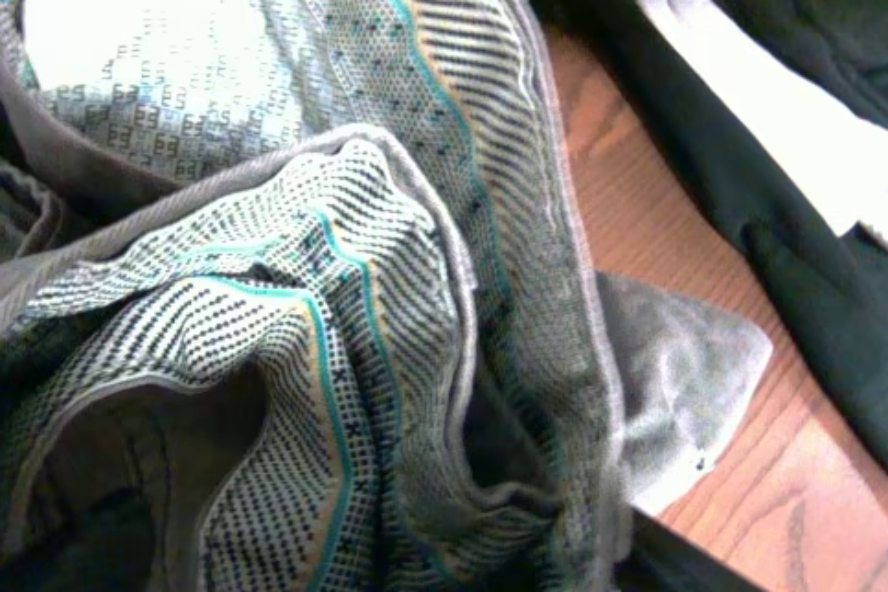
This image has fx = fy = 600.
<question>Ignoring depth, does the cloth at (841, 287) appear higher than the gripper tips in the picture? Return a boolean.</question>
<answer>true</answer>
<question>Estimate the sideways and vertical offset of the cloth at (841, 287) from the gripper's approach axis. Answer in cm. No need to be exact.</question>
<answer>right: 24 centimeters, then down: 5 centimeters</answer>
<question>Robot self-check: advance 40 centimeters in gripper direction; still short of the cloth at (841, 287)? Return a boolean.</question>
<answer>false</answer>
